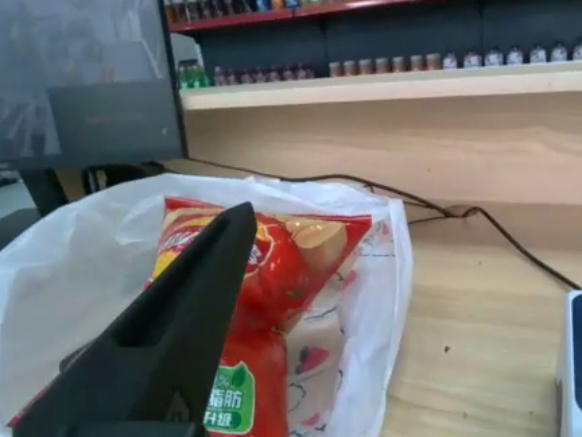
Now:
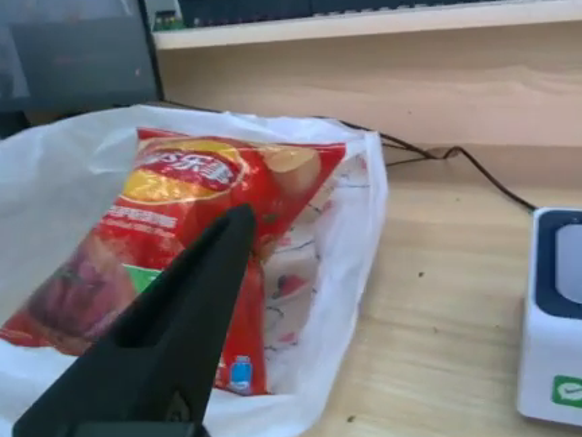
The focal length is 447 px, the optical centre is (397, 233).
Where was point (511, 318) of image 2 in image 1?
[545, 404]
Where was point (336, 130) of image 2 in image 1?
[359, 195]
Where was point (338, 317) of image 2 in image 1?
[366, 403]
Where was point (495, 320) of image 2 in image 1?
[528, 405]
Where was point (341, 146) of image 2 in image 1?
[366, 218]
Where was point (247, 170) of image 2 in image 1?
[275, 248]
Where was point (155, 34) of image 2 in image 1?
[182, 94]
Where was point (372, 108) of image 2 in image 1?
[393, 165]
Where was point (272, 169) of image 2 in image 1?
[299, 245]
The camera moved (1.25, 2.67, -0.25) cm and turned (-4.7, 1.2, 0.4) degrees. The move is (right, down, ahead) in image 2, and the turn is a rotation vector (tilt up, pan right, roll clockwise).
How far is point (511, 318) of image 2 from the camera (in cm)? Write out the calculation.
In image 1: (545, 404)
Lens distortion: small
Corrected for the turn = (545, 404) rotated by (4.7, -1.2, -0.4) degrees = (532, 361)
Disparity in y = 361 - 318 = 43 px
Pixels from centre = 361 - 233 = 128 px
Depth = (focal length * move down - pixels from centre * move ahead) / disparity = (447 * 2.67 - 128 * (-0.25)) / 43 = (1193.49 - (-32)) / 43 = 1225.49 / 43 = 28.5 cm
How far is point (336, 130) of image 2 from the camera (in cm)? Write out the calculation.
In image 1: (359, 195)
Lens distortion: small
Corrected for the turn = (359, 195) rotated by (4.7, -1.2, -0.4) degrees = (349, 158)
Disparity in y = 158 - 130 = 28 px
Pixels from centre = 158 - 233 = -75 px
Depth = (focal length * move down - pixels from centre * move ahead) / disparity = (447 * 2.67 - (-75) * (-0.25)) / 28 = (1193.49 - 18.75) / 28 = 1174.74 / 28 = 42.0 cm
